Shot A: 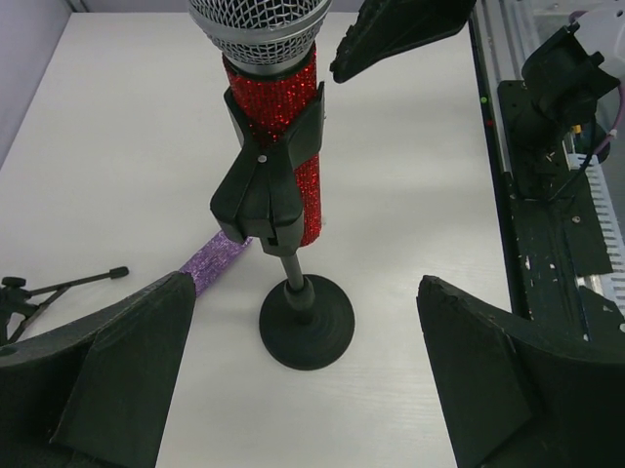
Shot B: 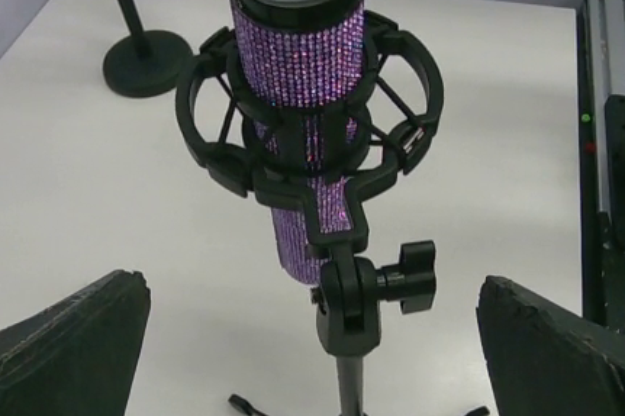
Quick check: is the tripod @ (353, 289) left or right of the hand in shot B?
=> right
